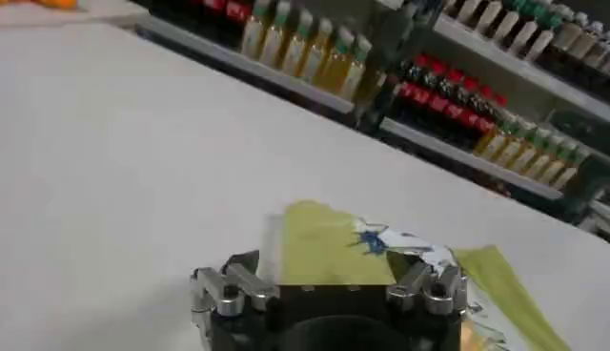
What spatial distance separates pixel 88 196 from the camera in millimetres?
227

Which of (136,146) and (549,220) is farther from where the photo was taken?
(549,220)

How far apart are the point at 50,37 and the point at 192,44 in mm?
625

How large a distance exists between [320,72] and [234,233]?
0.91 m

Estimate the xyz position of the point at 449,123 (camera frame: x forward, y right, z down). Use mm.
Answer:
(1161, 531, -207)

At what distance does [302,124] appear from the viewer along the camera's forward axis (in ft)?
1.76

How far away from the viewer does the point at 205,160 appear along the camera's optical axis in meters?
0.33

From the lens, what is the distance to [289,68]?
104.7cm

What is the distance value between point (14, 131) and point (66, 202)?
9.4 cm

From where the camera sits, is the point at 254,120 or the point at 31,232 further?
the point at 254,120

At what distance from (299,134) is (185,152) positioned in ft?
0.69

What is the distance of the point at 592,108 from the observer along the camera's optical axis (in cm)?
113.2

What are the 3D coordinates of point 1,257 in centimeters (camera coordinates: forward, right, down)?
(17.1, -16.6, 4.2)

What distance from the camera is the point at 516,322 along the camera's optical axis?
321mm

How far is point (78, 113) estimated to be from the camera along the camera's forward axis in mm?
303

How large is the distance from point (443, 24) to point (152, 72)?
900mm

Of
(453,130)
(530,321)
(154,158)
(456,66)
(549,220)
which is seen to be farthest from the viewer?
(456,66)

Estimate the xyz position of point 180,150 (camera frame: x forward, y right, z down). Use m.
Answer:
(0.325, -0.130, -0.030)

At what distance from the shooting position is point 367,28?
122.4 cm

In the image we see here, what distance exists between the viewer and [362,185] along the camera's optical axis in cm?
43.8

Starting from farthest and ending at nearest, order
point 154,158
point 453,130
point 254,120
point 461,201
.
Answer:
point 453,130
point 461,201
point 254,120
point 154,158

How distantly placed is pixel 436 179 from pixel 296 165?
1.039 ft

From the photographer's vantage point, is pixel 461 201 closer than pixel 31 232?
No
